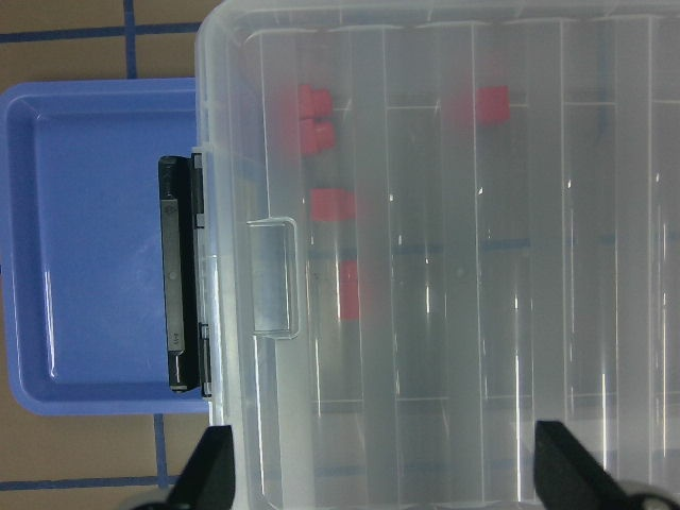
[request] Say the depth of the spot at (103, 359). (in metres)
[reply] Approximately 0.52m.
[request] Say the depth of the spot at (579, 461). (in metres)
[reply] Approximately 0.12m.
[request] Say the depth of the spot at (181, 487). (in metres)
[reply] Approximately 0.11m.
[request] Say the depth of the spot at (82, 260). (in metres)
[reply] Approximately 0.51m.
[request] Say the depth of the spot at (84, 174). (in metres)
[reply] Approximately 0.51m.
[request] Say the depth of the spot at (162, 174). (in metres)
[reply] Approximately 0.36m.
